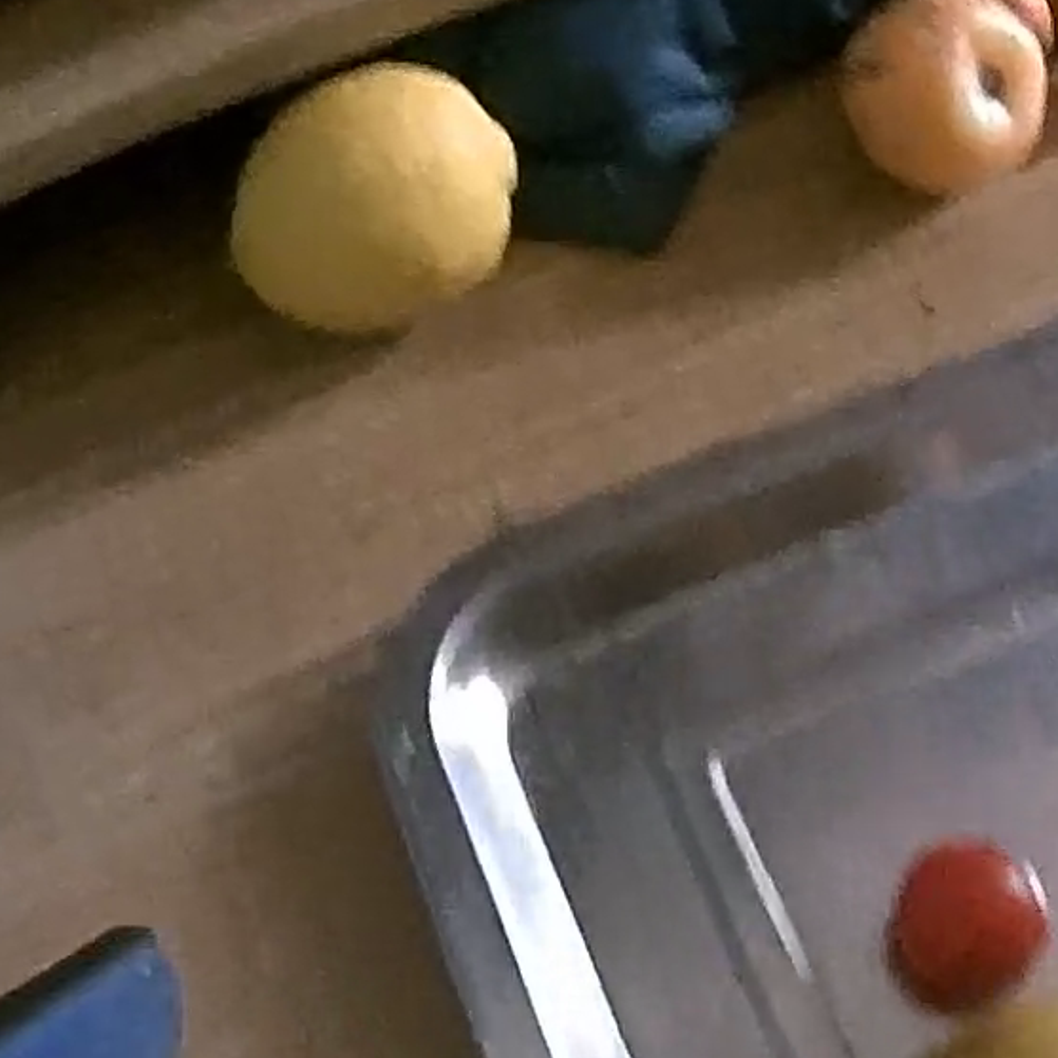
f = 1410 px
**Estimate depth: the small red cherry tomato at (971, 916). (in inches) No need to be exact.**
That's 8 inches.

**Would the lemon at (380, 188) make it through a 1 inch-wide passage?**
Nope.

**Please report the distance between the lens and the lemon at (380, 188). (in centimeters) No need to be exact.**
The lemon at (380, 188) sits about 28 centimeters away.

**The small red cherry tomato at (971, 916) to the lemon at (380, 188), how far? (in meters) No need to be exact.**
About 0.18 meters, straight-line.

